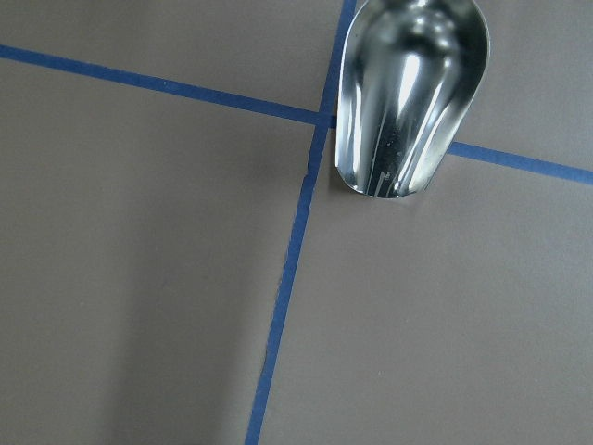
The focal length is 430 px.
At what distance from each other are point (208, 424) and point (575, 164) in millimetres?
349

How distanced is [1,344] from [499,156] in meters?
0.416

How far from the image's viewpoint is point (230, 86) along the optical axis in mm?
334

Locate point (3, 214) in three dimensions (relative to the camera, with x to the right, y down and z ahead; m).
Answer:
(-0.231, -0.005, 0.335)

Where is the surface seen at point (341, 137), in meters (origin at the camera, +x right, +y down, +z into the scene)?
(0.033, -0.062, 0.318)

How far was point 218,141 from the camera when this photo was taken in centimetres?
33.4

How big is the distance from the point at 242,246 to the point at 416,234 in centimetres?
13.5

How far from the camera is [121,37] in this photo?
335 mm

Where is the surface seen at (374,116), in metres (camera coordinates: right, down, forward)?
(0.056, -0.076, 0.309)

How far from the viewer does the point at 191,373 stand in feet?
1.095

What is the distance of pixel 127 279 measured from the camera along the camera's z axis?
0.334m

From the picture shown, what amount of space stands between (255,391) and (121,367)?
106mm

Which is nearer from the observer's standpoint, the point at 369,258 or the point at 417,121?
the point at 417,121

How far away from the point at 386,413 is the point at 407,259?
0.120 meters

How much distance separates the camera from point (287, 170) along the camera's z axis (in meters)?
0.333

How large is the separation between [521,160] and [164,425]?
0.345 metres

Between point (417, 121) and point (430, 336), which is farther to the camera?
point (430, 336)

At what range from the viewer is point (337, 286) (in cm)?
33.2

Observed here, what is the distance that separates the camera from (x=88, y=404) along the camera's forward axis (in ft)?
1.098

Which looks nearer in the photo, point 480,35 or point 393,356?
point 480,35

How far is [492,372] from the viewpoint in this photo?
331 mm
